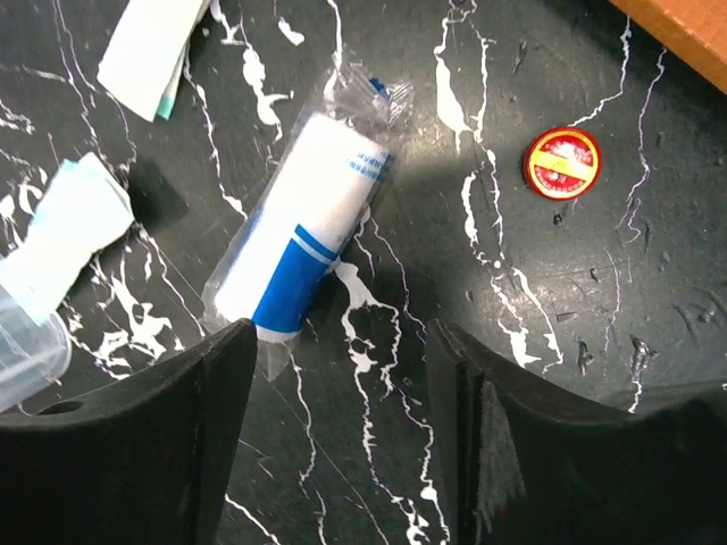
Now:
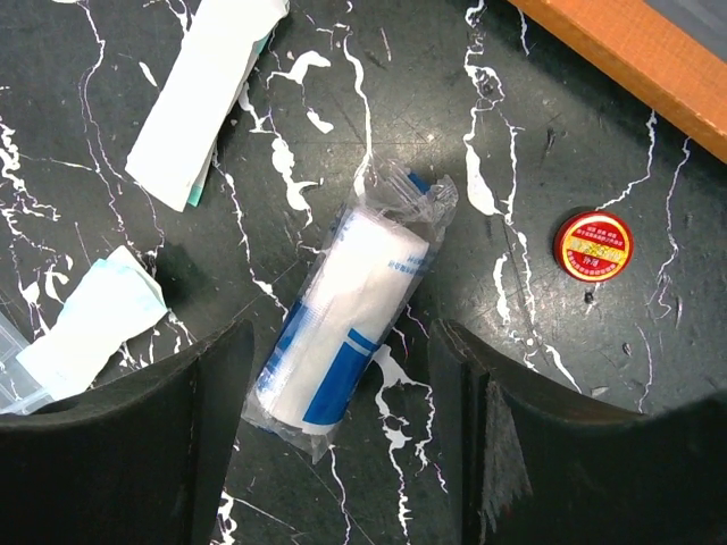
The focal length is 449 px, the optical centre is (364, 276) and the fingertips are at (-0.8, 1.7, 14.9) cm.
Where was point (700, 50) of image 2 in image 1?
out of view
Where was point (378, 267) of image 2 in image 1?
[335, 168]
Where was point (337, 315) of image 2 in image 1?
[289, 216]
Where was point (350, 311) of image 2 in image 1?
[302, 212]
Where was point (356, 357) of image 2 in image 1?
[306, 259]
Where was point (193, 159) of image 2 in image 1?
[163, 66]
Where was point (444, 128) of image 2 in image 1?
[415, 40]
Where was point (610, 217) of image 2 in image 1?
[580, 132]
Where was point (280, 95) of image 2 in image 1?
[251, 4]
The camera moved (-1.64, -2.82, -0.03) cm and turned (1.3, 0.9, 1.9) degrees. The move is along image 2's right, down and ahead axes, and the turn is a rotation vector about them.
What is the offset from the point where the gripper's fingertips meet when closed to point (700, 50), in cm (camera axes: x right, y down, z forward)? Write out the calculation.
In image 1: out of view, so can't triangulate
Depth by eye ≈ 13.3 cm
Right of the camera ≈ 10.1 cm
Down from the camera ≈ -6.8 cm
Offset = (right, down, depth) − fingertips = (10.1, -6.8, 13.3) − (-0.8, 1.7, 14.9) = (10.9, -8.5, -1.6) cm
If I closed now, would that point be between the fingertips? no
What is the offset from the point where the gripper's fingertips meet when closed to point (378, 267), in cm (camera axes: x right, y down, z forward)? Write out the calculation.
In image 1: (335, 168)
Lens distortion: small
Corrected for the turn = (335, 168) rotated by (-1.3, -0.9, -1.9) degrees = (325, 180)
Disparity in y = 180 − 267 = -87 px
Pixels from centre = 180 − 276 = -96 px
Depth = (focal length × move down − pixels from centre × move ahead) / disparity = (449 × (-2.82) − (-96) × (-0.03)) / (-87) = (-1266.18 − 2.88) / (-87) = -1269.06 / (-87) = 14.6 cm
Right of the camera = (x − centre x) × depth / focal length = (378 − 364) × 14.6 / 449 = 0.5 cm
Down from the camera = (y − centre y) × depth / focal length = (267 − 276) × 14.6 / 449 = -0.3 cm
Offset = (right, down, depth) − fingertips = (0.5, -0.3, 14.6) − (-0.8, 1.7, 14.9) = (1.3, -2.0, -0.3) cm
If I closed now, would that point be between the fingertips? maybe
